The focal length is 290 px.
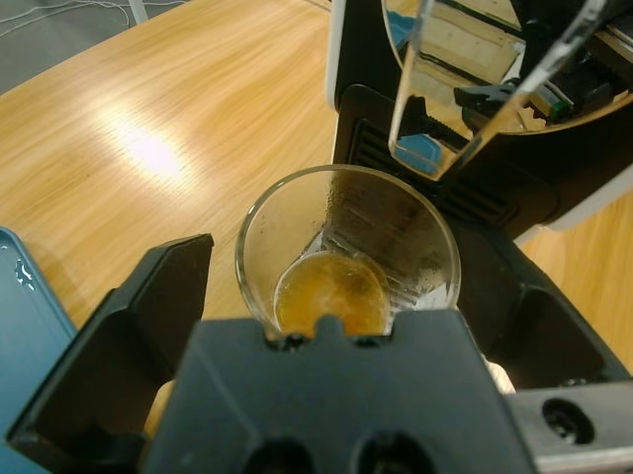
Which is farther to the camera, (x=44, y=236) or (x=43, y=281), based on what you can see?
(x=44, y=236)

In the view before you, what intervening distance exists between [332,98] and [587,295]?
0.794 feet

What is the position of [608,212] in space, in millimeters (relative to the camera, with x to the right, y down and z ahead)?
(258, -39, 260)

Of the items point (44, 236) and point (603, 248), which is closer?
point (44, 236)

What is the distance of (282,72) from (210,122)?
100mm

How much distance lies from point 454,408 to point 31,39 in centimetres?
239.8

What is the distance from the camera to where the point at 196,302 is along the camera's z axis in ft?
0.34

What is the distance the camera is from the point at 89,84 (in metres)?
0.27

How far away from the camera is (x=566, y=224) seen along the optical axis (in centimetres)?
9.7

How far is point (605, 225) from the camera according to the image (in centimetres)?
25.3

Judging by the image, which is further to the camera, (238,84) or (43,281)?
(238,84)

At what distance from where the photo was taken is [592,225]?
0.824 feet

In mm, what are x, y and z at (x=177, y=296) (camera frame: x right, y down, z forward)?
(-46, 13, 93)

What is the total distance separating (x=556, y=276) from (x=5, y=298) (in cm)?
38.1

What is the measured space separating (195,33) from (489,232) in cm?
38.0

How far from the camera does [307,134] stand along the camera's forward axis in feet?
0.88

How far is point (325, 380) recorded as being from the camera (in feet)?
0.15

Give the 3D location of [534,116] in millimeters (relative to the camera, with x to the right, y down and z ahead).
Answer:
(52, -34, 71)

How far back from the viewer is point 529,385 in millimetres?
77

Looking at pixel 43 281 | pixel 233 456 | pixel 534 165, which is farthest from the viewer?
pixel 43 281

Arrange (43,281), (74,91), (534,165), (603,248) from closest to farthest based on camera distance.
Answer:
(534,165) < (43,281) < (603,248) < (74,91)

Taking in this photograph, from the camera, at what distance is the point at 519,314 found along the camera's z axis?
0.250ft

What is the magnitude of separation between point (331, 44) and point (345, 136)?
3.4 cm
